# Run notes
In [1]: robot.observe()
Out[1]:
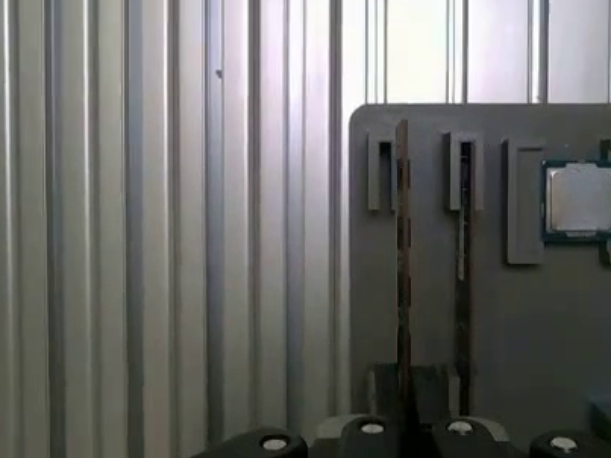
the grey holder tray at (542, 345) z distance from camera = 28 cm.
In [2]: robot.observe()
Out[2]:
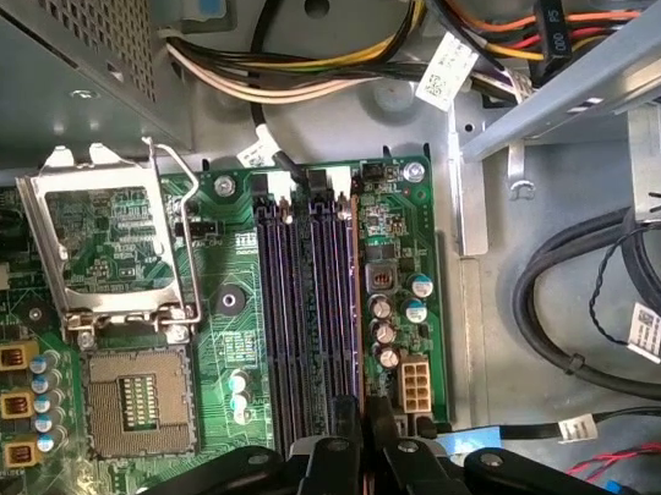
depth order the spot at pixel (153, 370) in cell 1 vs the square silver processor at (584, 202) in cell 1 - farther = The spot at pixel (153, 370) in cell 1.
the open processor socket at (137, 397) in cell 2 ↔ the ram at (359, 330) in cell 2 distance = 9 cm.
